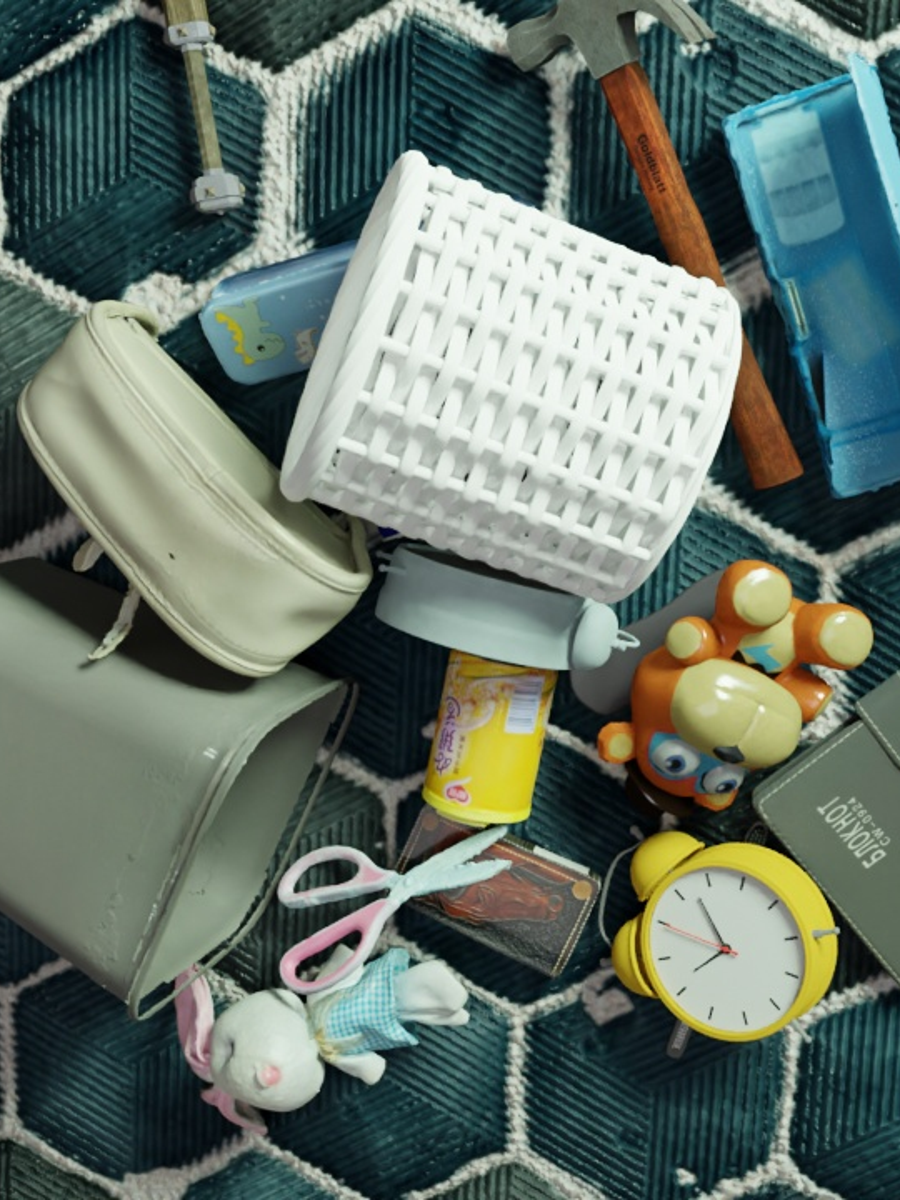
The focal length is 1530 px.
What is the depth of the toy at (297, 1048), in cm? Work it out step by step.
Edge pixels: (184, 1057), (469, 1020)
Actual size ≈ 18.0 cm
Apparent size = √((469 - 184)² + (1057 - 1020)²) = 287 px
Depth = focal length × actual size / apparent size = 1530 × 18.0 / 287 = 96.0 cm
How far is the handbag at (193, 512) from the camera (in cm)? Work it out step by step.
Edge pixels: (35, 372), (310, 647)
Actual size ≈ 22.3 cm
Apparent size = √((310 - 35)² + (647 - 372)²) = 389 px
Depth = focal length × actual size / apparent size = 1530 × 22.3 / 389 = 87.7 cm
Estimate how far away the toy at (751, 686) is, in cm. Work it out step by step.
Edge pixels: (829, 602), (667, 806)
Actual size ≈ 15.2 cm
Apparent size = √((829 - 667)² + (806 - 602)²) = 260 px
Depth = focal length × actual size / apparent size = 1530 × 15.2 / 260 = 89.4 cm
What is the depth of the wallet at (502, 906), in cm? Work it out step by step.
Edge pixels: (404, 846), (584, 930)
Actual size ≈ 12.6 cm
Apparent size = √((584 - 404)² + (930 - 846)²) = 199 px
Depth = focal length × actual size / apparent size = 1530 × 12.6 / 199 = 96.9 cm
